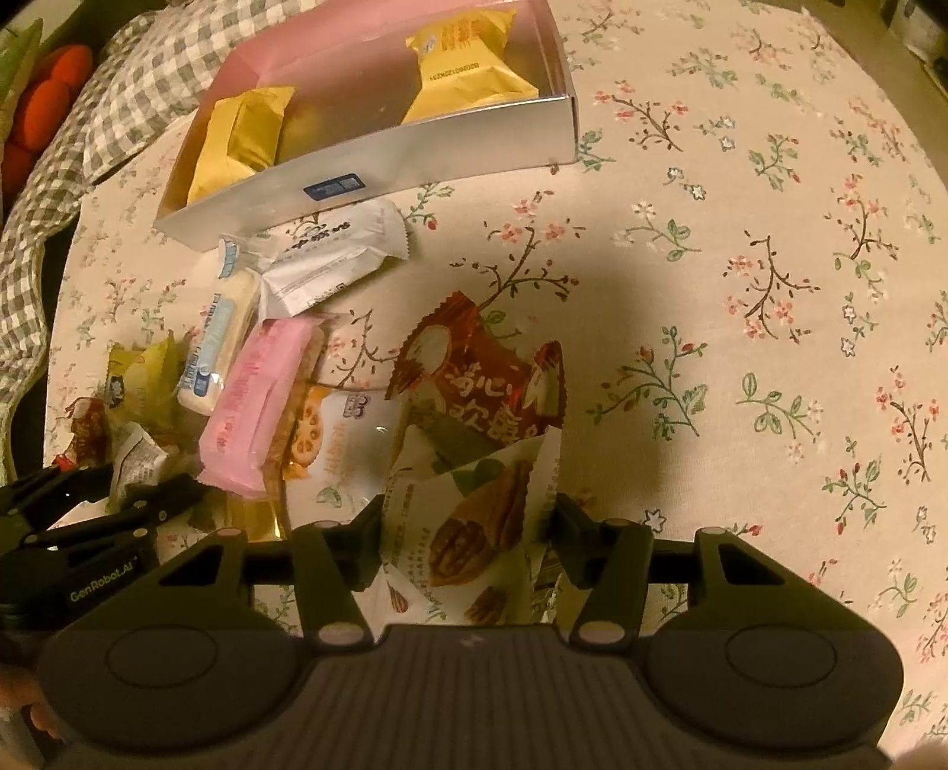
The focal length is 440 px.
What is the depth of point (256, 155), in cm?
22.2
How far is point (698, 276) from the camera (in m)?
0.17
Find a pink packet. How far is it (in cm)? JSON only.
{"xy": [244, 437], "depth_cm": 17.4}
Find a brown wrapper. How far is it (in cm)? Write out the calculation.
Location: (449, 362)
Opposite edges: (408, 338), (565, 407)
Size in the image = √((565 − 408)² + (407 − 338)²) = 171 px
Real size ≈ 6.2 cm
Distance = focal length × real size ÷ size in the image = 440 × 6.2 ÷ 171 = 16.0 cm
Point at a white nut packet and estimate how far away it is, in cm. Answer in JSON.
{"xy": [337, 250], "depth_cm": 17.7}
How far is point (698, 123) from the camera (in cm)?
18.4
